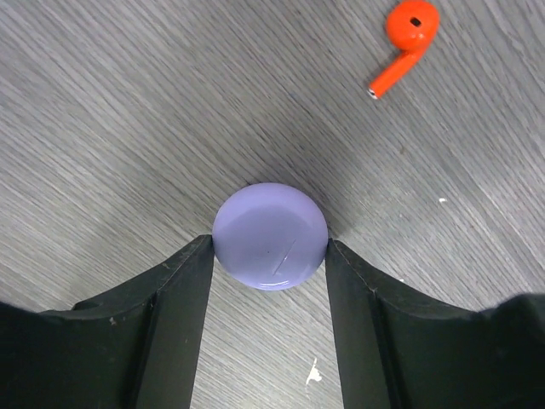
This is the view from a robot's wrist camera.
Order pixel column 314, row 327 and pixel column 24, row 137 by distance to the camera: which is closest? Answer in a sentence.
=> Pixel column 24, row 137 is the nearer one.
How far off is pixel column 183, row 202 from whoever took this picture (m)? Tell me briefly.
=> 0.15 metres from the camera.
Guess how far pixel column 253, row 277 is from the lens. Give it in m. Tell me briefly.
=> 0.14 metres from the camera.
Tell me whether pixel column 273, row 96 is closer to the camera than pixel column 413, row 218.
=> yes
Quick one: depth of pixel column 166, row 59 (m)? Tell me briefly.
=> 0.12 metres or so.
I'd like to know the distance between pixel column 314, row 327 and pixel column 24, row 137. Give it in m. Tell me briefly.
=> Looks like 0.16 metres.
